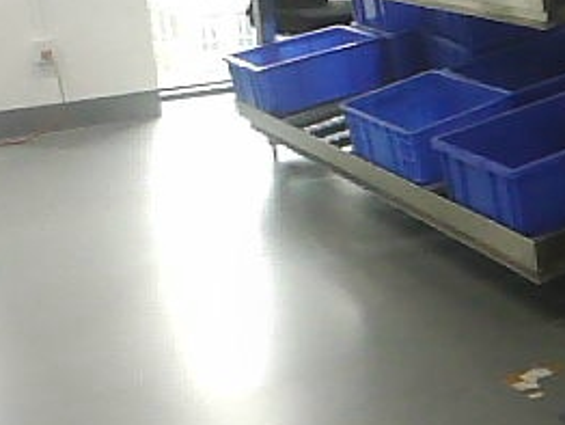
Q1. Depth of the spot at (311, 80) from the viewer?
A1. Depth: 338.5 cm.

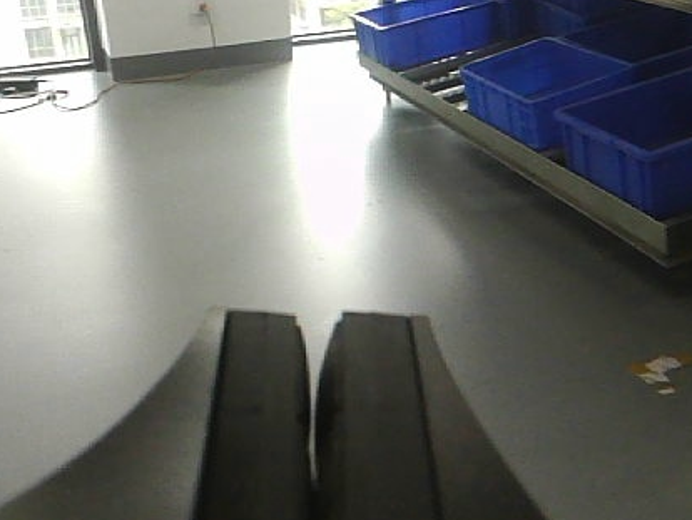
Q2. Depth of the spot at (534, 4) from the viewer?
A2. Depth: 282.6 cm.

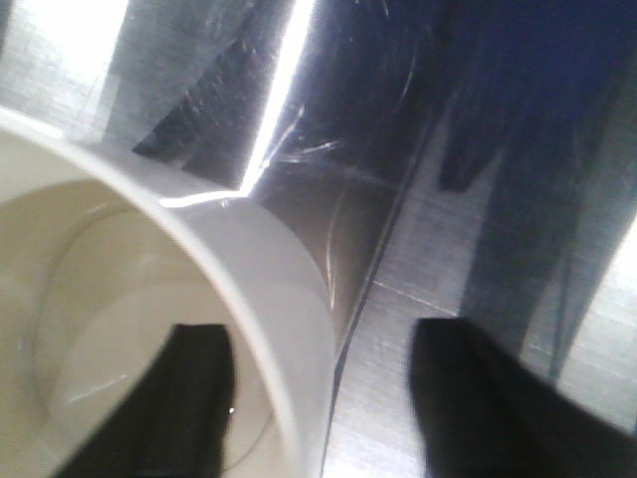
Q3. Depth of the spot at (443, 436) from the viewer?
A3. Depth: 8.5 cm.

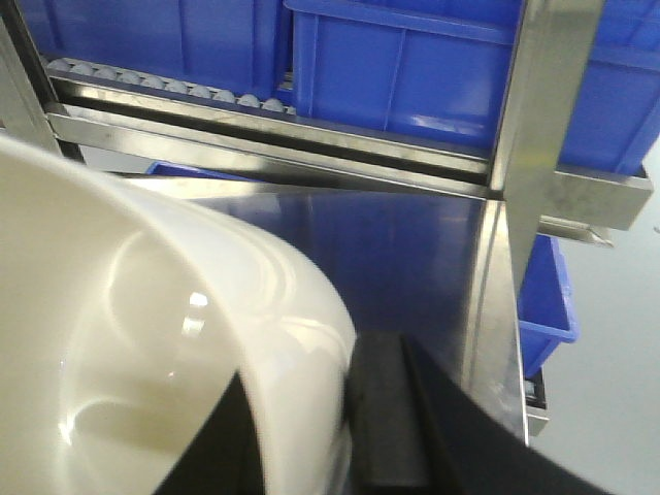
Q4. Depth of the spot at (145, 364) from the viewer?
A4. Depth: 16.4 cm.

